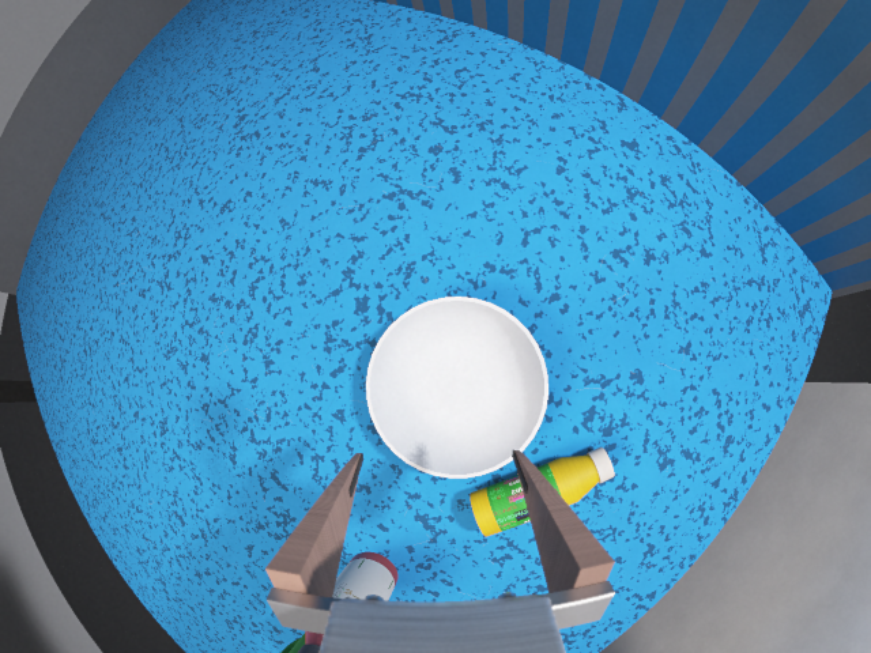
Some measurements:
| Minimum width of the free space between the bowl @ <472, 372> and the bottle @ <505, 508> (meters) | 0.026 |
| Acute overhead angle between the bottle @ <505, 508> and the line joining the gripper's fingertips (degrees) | 21 |
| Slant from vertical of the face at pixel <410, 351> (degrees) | 44 |
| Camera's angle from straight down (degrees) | 11 |
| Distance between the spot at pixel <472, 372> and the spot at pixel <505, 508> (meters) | 0.121 |
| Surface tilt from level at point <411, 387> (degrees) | 34 |
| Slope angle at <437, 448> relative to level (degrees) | 51 |
